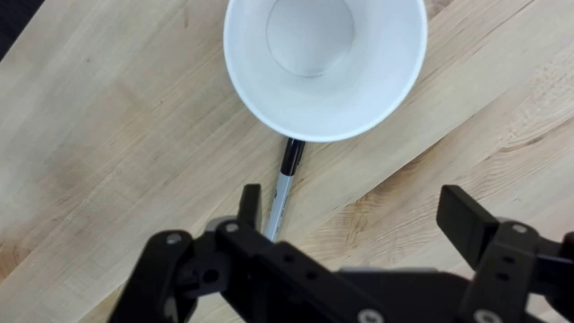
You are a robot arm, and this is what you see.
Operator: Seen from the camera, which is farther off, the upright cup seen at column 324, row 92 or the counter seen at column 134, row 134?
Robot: The counter.
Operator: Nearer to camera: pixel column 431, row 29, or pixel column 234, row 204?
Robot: Pixel column 431, row 29.
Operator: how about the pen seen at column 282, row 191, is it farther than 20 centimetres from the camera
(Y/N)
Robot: Y.
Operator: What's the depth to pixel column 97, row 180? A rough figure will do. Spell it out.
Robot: Twenty-nine centimetres.
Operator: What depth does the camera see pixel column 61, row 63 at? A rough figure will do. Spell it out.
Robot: Twenty-five centimetres.
